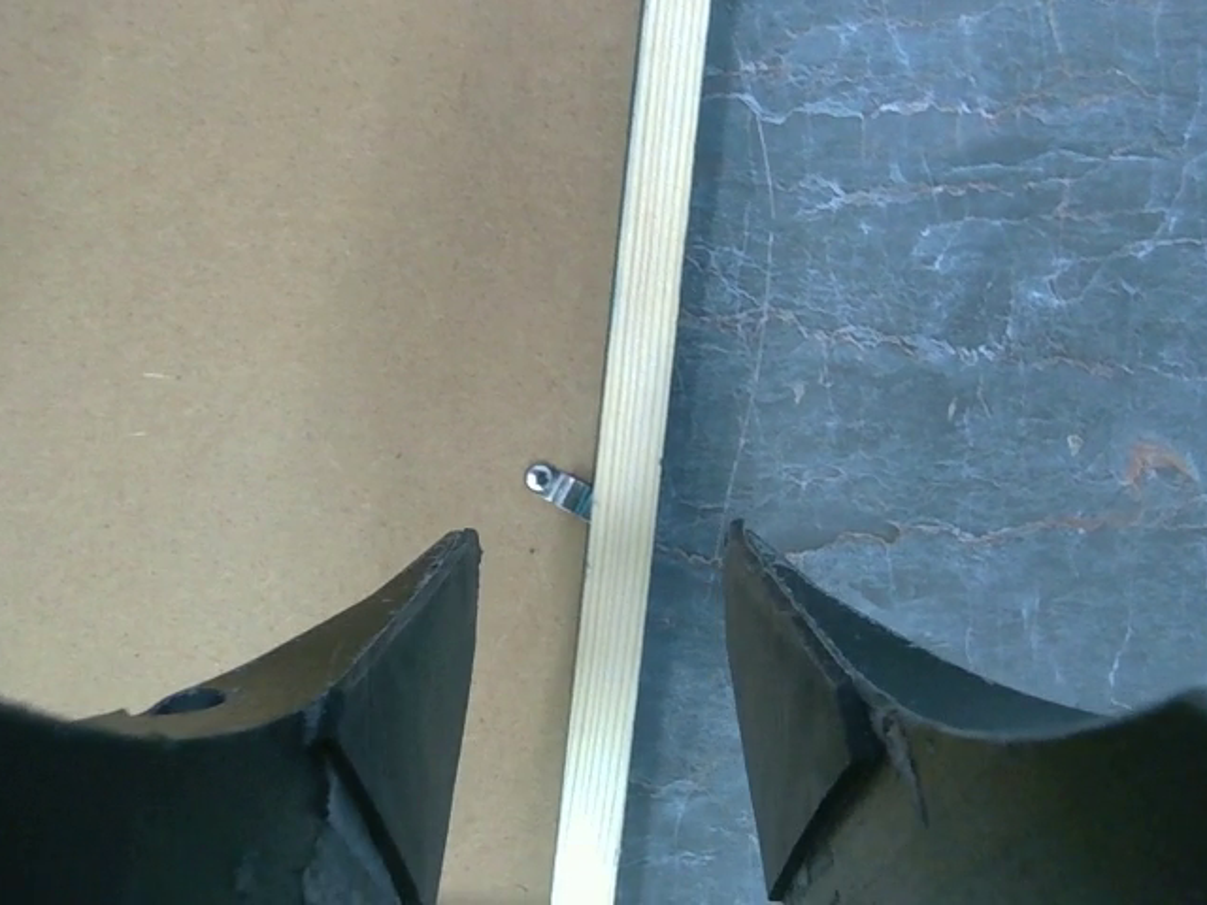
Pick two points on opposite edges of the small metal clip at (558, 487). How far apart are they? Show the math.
Physical size ≈ 1.8 cm
Edges: (526, 471), (592, 504)
Apparent size = √((592 - 526)² + (504 - 471)²) = 74 px
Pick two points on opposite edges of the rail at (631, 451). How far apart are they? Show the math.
Physical size ≈ 1.6 cm
Edges: (598, 448), (662, 455)
Apparent size = √((662 - 598)² + (455 - 448)²) = 64 px
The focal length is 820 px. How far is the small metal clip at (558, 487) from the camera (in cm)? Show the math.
Depth = focal length · physical size / apparent size = 820 · 1.8 / 74 = 19.9 cm
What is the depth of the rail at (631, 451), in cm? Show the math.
Depth = focal length · physical size / apparent size = 820 · 1.6 / 64 = 20.5 cm
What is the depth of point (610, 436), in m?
0.199
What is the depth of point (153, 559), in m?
0.200
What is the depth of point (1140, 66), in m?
0.204
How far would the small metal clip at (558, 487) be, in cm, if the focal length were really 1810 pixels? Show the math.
Depth = focal length · physical size / apparent size = 1810 · 1.8 / 74 = 44.0 cm
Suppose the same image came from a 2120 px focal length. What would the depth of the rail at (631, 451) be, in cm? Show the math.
Depth = focal length · physical size / apparent size = 2120 · 1.6 / 64 = 53.0 cm
